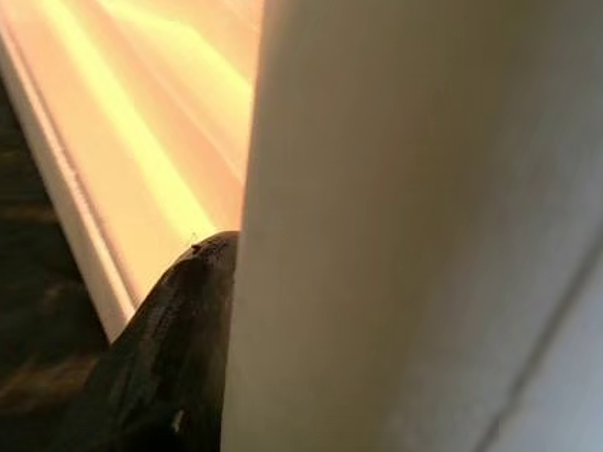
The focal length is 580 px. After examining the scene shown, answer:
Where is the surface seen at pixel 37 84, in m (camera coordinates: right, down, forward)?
(-0.104, -0.056, 0.225)

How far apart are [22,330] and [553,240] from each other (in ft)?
0.56

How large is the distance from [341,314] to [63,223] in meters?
0.17

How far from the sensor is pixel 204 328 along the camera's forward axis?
70 mm

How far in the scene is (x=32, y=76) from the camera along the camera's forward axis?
0.23 meters

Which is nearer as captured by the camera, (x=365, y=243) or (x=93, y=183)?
(x=365, y=243)

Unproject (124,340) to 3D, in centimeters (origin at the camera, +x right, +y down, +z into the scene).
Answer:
(-2.1, 1.3, 7.0)

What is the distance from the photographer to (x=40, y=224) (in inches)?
8.24

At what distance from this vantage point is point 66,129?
205mm

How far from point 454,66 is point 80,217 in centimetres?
16.1

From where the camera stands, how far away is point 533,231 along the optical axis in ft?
0.15

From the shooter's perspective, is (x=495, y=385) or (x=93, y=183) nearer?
(x=495, y=385)

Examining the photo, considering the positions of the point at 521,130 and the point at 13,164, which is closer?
the point at 521,130

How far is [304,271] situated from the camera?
0.180 feet

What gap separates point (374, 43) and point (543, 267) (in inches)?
0.90

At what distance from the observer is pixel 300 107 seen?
4.9cm

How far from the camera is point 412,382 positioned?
2.17 inches

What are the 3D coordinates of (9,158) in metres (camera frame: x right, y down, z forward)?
(-0.117, -0.027, 0.232)

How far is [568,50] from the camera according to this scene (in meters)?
0.04
